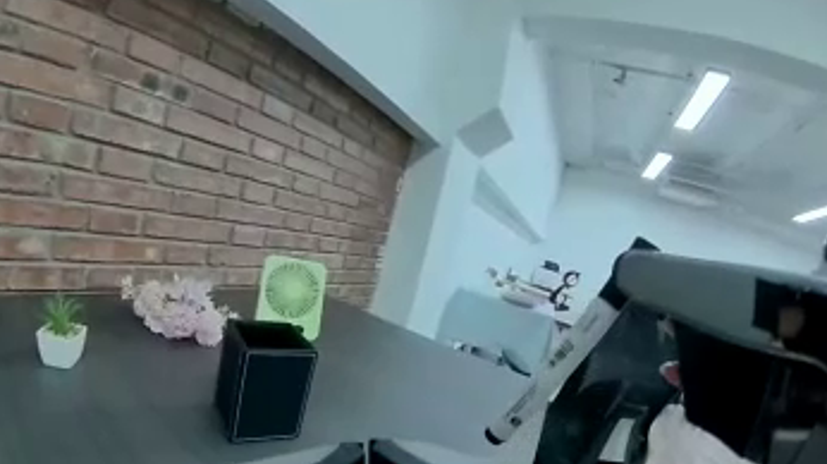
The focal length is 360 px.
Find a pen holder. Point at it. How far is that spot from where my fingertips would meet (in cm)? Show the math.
Where the fingertips would meet: at (396, 430), depth ≈ 11.0 cm
Pen holder: at (268, 362), depth ≈ 37.3 cm
Forward = object depth - fingertip depth = 37.3 - 11.0 = 26.3 cm
Right of the fingertips ≈ -11.8 cm
Down from the fingertips ≈ 5.1 cm
Distance = √(forward² + right² + down²) = √(26.3² + (-11.8)² + 5.1²) = 29.3 cm
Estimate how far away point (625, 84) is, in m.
3.046
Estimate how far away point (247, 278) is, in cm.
100.0
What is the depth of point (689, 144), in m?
3.652
